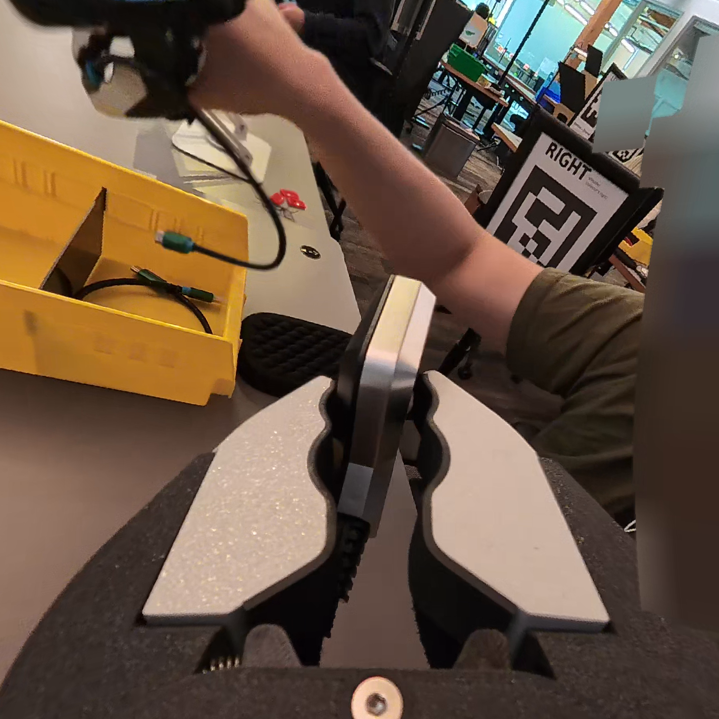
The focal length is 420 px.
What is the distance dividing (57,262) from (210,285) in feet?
0.610

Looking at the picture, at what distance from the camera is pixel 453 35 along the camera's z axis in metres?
1.753

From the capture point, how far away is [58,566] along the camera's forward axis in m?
0.281

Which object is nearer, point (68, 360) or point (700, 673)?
point (700, 673)

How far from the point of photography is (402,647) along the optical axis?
32.8 centimetres

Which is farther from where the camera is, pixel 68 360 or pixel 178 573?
pixel 68 360

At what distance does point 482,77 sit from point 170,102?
464.9 centimetres

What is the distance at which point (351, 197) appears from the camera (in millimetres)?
439

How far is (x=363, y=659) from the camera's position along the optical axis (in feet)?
1.016

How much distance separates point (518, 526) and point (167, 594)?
5.9cm

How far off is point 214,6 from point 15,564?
1.196ft

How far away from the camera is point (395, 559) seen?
38.5 cm

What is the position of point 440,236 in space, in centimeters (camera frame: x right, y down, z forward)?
(9.1, -12.8, 47.1)

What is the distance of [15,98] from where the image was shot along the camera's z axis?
2.348 feet

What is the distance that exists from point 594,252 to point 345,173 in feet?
1.606

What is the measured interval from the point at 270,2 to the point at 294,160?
74.1 centimetres

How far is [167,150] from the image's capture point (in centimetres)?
81.6

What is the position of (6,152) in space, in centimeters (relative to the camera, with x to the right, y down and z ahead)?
(-32.4, -18.6, 44.1)

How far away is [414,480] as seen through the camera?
637 mm

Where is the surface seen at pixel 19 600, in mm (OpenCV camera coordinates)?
(-210, 152, 260)
